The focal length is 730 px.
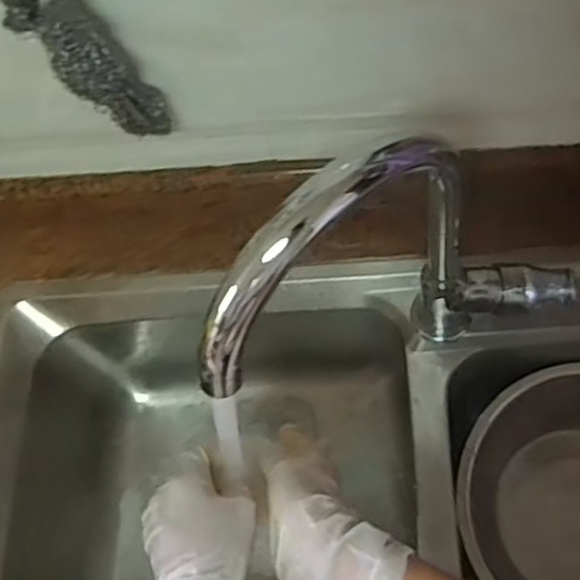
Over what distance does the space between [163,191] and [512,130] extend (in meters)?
0.33

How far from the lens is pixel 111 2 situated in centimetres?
50.9

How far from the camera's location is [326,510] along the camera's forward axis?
18.86 inches

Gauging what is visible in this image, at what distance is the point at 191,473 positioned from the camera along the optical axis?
52.3 centimetres

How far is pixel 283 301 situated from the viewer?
2.375ft

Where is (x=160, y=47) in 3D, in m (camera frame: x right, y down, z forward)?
(-0.092, -0.180, 0.551)

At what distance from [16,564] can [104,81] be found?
0.44 metres

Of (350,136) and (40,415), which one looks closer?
(350,136)

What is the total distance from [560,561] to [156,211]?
0.54 meters

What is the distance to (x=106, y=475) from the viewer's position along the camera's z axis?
0.82m

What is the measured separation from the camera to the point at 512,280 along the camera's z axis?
59.2 cm

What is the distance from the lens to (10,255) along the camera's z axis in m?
0.75

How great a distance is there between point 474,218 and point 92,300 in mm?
373

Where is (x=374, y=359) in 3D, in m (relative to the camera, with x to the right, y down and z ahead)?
(0.105, 0.084, 0.879)

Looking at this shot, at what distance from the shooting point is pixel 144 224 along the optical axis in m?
0.72

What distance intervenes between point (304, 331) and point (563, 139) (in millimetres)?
406

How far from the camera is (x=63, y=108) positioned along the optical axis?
69.5 cm

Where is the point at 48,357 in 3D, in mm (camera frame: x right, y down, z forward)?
(-229, 65, 756)

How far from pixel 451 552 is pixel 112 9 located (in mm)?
501
